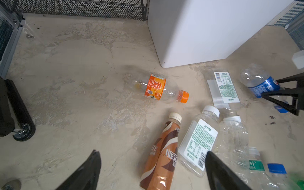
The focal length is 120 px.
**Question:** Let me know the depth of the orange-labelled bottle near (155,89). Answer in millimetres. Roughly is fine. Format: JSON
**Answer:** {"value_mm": 292}

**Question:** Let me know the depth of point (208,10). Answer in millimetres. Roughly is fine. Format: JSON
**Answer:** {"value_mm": 216}

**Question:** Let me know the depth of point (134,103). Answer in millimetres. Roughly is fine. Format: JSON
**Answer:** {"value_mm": 328}

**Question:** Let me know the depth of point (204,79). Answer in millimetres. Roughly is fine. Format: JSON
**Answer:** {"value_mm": 394}

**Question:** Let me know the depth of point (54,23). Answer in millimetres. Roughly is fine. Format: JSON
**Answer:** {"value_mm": 374}

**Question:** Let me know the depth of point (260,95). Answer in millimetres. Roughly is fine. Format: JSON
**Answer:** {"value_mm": 357}

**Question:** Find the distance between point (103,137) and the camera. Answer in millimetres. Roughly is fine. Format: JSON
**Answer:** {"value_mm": 289}

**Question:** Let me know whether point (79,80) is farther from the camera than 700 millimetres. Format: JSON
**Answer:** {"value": false}

